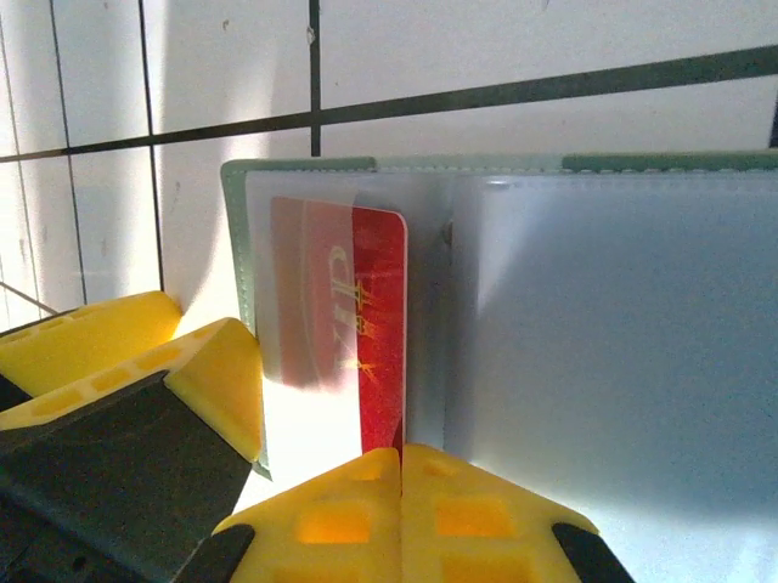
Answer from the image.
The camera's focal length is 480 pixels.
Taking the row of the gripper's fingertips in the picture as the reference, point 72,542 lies below it.
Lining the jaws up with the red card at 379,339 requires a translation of 0.4cm left and 1.9cm up.
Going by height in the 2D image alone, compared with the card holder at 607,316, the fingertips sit lower.
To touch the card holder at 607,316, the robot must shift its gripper 3.4cm right, 3.4cm up and 0.1cm forward.
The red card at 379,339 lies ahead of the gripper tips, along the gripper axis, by 1.9cm.
